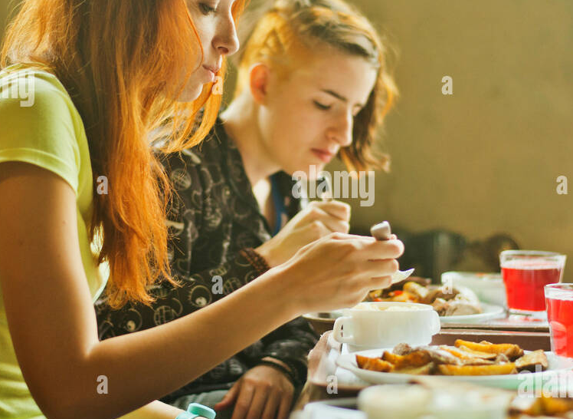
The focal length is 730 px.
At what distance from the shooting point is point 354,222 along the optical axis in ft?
9.34

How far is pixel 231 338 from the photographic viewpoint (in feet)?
3.01

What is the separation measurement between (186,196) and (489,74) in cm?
150

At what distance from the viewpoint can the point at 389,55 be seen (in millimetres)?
2828

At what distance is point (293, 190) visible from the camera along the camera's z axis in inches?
88.6

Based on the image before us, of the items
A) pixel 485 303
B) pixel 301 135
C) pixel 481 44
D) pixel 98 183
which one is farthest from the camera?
pixel 481 44

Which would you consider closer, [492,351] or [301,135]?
[492,351]

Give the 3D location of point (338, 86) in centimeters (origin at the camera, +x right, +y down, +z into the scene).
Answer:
(14, -34, 204)

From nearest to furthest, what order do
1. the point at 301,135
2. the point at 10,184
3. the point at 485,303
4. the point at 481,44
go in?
the point at 10,184 → the point at 485,303 → the point at 301,135 → the point at 481,44

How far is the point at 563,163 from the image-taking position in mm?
2746

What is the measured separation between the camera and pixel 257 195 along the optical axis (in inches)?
83.9

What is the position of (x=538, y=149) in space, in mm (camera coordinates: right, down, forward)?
(964, -230, 2759)

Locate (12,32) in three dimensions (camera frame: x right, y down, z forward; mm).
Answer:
(-474, -306, 1313)

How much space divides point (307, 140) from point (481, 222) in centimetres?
104

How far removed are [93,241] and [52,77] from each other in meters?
0.25

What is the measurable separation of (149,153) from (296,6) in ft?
3.53

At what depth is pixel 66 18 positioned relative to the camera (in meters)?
1.14

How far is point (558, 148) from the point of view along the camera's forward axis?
9.00ft

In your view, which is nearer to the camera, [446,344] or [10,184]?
[10,184]

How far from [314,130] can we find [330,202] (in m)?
0.52

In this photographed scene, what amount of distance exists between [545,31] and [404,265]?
103cm

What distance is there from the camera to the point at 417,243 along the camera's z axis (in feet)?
9.28
